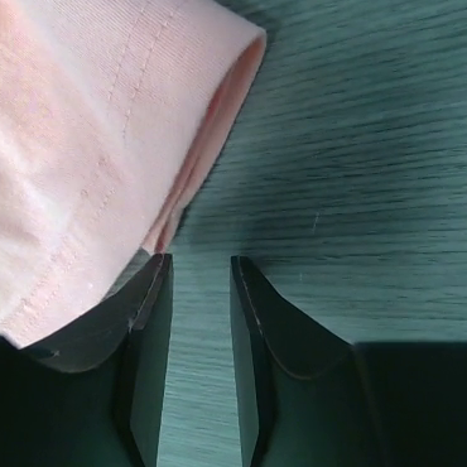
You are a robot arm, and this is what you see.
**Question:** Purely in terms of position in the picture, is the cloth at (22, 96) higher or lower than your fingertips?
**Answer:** higher

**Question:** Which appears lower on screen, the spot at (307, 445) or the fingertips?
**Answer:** the spot at (307, 445)

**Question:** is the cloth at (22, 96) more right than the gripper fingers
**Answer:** no

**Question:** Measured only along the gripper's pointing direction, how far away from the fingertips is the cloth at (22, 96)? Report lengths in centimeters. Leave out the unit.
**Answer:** 5.4

